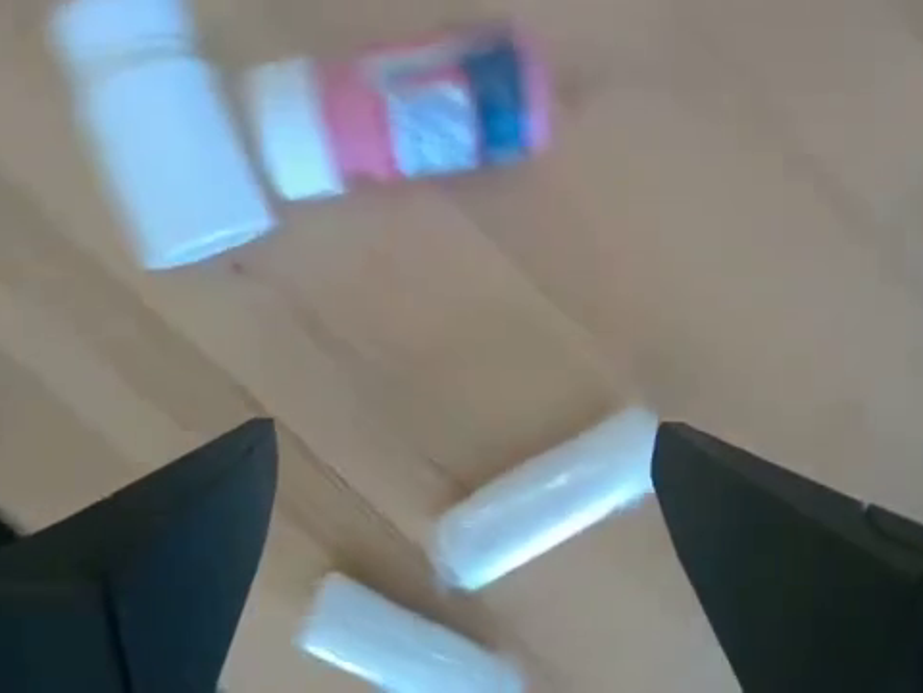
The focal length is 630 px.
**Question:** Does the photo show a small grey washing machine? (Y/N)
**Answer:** N

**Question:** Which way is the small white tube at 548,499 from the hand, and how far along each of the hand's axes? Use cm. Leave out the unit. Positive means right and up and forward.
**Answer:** (+3.3, -6.1, +7.5)

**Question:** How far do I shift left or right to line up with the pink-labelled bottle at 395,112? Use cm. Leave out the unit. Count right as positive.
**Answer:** -1.6

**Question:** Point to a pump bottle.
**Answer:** pump bottle not visible

